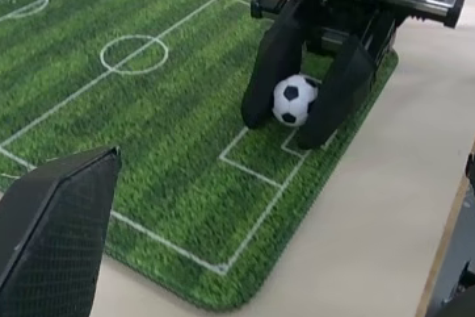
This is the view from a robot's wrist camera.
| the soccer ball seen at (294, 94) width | 1.7 cm |
